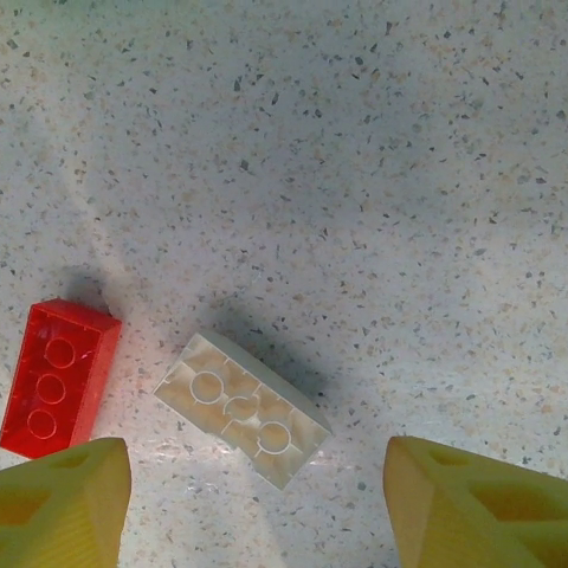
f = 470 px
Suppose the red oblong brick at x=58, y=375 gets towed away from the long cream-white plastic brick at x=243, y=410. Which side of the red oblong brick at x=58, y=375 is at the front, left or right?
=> left
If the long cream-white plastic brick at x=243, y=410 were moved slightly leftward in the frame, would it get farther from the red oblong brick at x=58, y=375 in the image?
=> no
